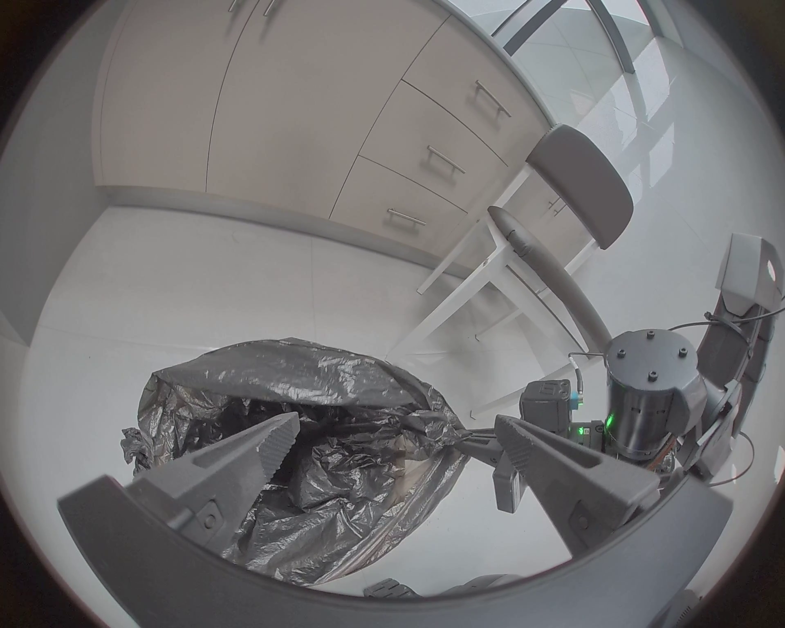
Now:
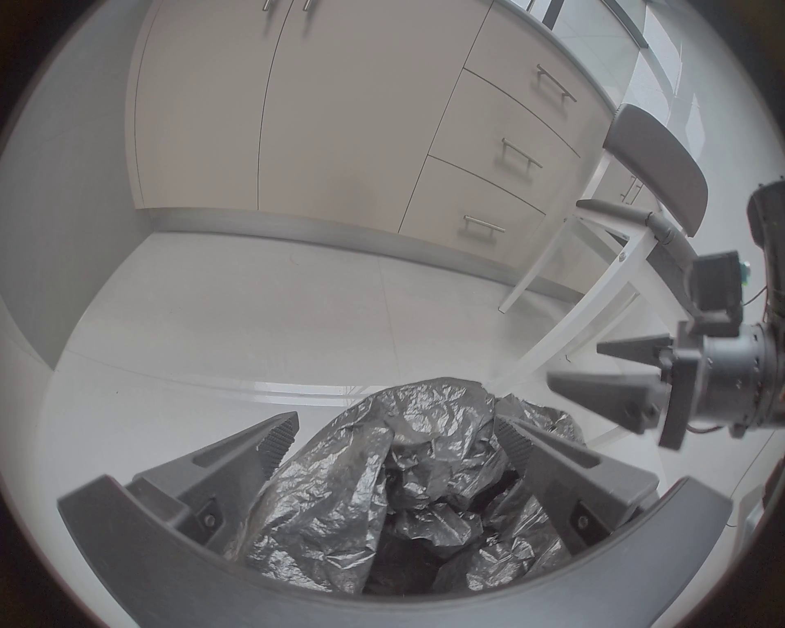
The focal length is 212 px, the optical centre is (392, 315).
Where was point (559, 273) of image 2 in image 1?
[480, 264]
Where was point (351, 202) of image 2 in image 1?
[288, 191]
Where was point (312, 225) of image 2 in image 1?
[254, 206]
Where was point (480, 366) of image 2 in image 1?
[387, 337]
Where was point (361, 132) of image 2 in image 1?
[300, 131]
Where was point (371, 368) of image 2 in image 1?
[293, 334]
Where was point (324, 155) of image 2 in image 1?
[267, 149]
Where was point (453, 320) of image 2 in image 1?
[370, 297]
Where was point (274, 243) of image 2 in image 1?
[219, 220]
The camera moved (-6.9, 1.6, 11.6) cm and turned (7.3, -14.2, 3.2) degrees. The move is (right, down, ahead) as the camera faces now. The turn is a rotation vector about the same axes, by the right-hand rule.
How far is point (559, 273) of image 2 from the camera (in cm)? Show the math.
Match in image 1: (480, 264)
Lens distortion: too large to triangulate
Depth ≈ 78.0 cm
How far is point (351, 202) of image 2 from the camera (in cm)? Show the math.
Match in image 1: (288, 191)
Lens distortion: too large to triangulate
Depth ≈ 48.4 cm
